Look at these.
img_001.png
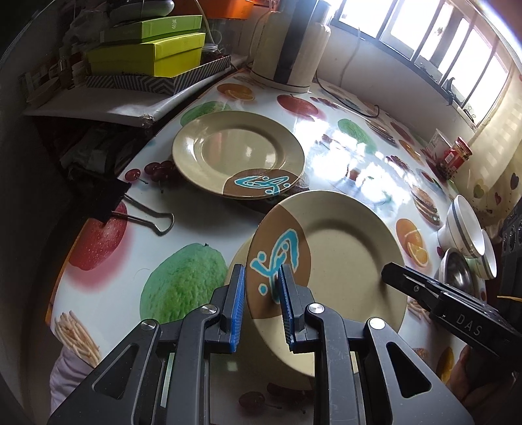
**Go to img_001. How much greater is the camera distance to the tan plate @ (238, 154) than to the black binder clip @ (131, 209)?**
roughly 0.052 meters

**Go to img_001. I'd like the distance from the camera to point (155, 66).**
roughly 0.239 meters

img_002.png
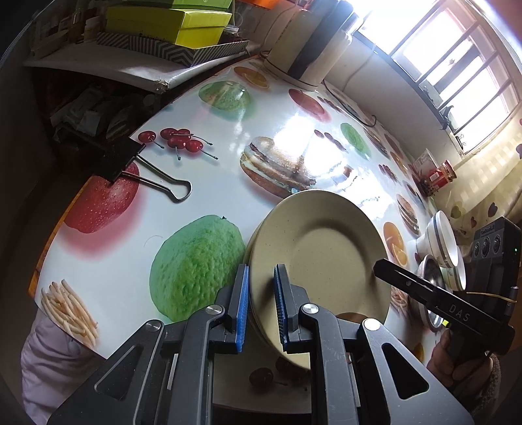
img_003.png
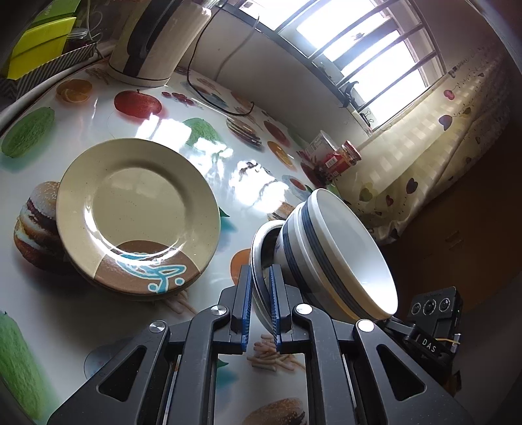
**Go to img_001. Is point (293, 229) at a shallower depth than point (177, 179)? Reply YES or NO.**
YES

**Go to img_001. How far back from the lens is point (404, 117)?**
roughly 0.517 meters

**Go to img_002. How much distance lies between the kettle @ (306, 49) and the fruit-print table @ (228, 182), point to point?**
roughly 0.344 meters

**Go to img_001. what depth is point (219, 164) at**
roughly 0.203 meters

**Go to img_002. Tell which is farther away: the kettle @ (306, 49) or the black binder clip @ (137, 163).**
the kettle

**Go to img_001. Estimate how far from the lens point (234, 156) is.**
roughly 0.214 meters

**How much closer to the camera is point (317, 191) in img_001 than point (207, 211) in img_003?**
0.026 meters

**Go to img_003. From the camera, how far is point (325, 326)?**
roughly 0.067 meters

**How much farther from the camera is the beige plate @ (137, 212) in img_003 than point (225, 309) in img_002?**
0.065 meters

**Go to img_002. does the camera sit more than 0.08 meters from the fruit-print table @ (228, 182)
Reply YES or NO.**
YES

